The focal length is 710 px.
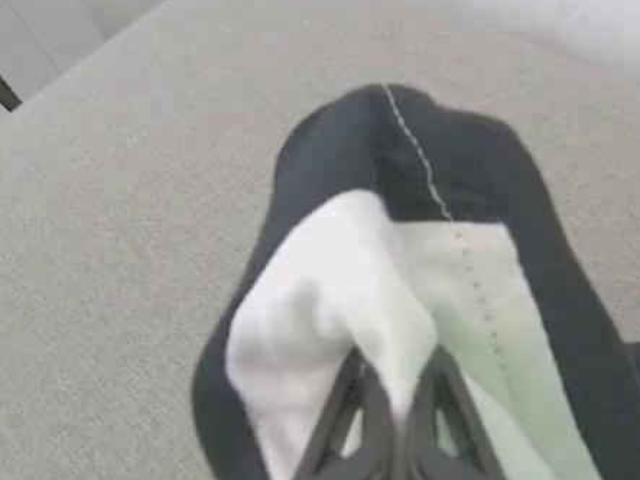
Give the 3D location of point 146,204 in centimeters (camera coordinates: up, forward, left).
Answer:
(2.0, 43.7, 10.2)

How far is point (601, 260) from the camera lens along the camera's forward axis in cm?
33.5

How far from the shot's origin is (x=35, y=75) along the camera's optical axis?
1.174 metres

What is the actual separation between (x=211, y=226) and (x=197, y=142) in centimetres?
7.5

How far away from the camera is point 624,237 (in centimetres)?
34.1

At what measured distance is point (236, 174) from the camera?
1.422 feet

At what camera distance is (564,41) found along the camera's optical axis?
0.590 metres

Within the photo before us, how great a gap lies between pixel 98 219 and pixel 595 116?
0.296m

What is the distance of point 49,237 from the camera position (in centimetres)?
44.3

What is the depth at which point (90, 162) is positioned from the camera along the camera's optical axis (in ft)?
1.565

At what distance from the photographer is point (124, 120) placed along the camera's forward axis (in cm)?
49.4

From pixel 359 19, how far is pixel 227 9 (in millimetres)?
107

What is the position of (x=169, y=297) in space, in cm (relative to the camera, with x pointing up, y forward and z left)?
(-3.1, 38.7, 7.9)

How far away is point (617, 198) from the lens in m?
0.357

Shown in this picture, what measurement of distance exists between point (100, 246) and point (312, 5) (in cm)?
23.6

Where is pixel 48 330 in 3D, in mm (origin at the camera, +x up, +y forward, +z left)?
(-49, 400, 145)

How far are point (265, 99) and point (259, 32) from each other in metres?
0.075
